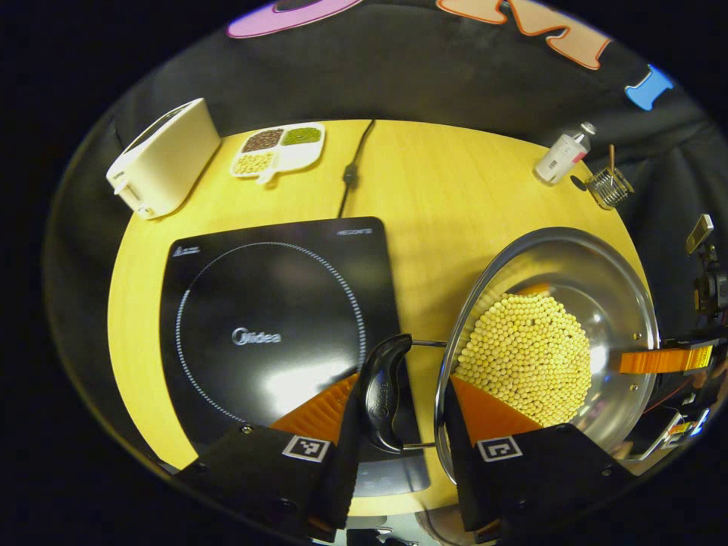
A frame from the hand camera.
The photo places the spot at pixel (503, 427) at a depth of 7.0cm.
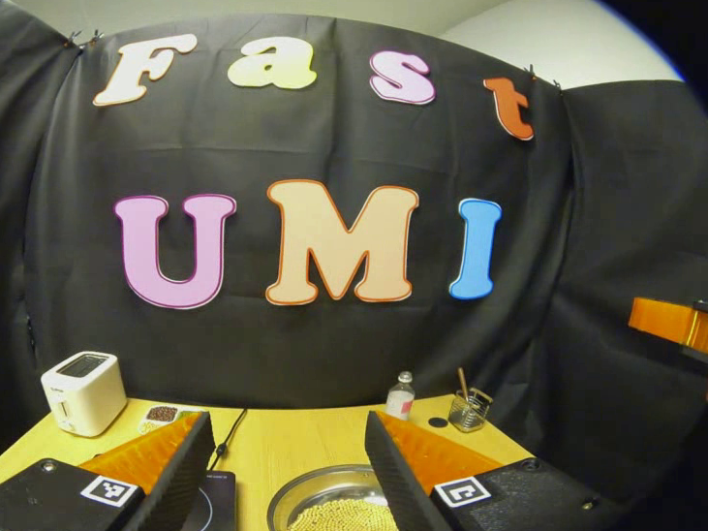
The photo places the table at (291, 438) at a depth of 59.4cm.
